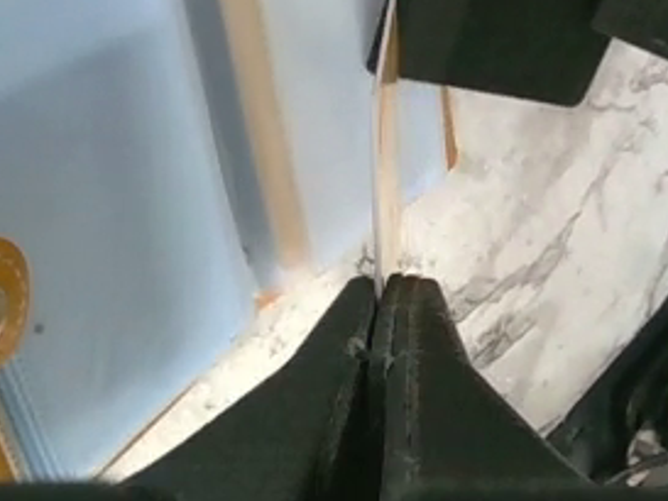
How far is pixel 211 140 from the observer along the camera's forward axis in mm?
210

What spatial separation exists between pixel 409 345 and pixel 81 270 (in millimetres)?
93

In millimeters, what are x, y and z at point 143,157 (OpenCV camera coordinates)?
(-34, -17, 196)

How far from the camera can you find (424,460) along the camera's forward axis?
8.4 centimetres

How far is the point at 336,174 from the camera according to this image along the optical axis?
0.243 m

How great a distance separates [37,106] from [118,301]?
4.2 cm

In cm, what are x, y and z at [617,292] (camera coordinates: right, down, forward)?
(11.2, 1.6, 41.2)

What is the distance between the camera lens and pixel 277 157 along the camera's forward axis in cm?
22.8

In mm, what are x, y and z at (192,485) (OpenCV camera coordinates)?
(-10, 17, 78)

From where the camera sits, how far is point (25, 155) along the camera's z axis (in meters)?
0.175

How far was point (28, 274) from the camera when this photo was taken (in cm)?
17.3

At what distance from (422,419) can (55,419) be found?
4.57 inches

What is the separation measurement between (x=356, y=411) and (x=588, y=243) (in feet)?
0.977

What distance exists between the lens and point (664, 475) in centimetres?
46.8

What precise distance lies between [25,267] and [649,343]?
0.338 m

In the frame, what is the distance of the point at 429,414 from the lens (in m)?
0.094

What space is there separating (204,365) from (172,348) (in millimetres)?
11

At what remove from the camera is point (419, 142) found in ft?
0.873
